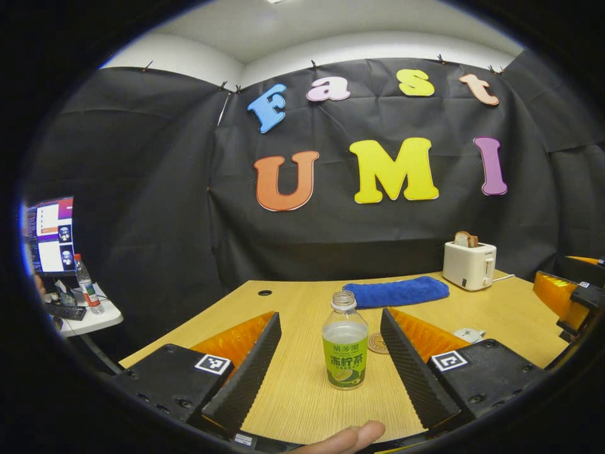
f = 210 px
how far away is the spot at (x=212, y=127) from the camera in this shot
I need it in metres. 0.877 metres
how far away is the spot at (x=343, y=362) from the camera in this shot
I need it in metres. 0.187 metres
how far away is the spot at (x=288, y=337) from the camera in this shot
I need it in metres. 0.379 metres
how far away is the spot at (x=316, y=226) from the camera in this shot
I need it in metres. 0.756 metres
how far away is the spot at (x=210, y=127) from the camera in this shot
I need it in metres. 0.867 metres
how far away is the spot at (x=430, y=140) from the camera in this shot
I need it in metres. 0.623 metres
